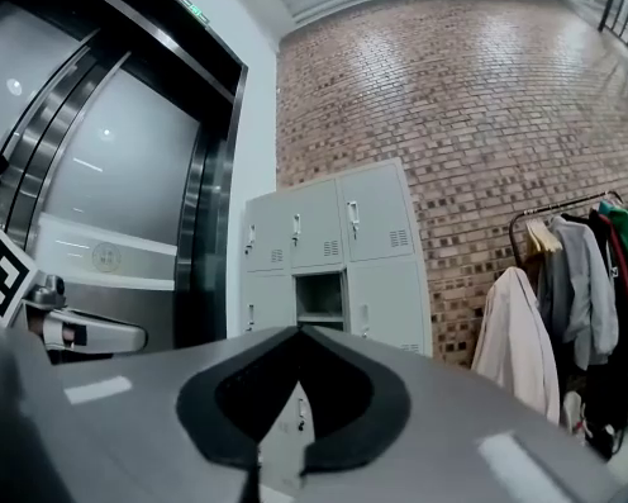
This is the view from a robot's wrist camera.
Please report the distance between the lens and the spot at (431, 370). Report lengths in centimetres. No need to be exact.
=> 6 cm, roughly.
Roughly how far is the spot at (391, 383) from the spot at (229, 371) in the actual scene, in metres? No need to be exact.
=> roughly 0.05 m
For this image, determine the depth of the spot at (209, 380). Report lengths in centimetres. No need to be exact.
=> That's 5 cm.
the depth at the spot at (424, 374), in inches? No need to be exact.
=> That's 2 in.
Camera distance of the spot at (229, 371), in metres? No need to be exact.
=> 0.06 m or so.
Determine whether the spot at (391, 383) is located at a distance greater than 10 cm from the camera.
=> No.
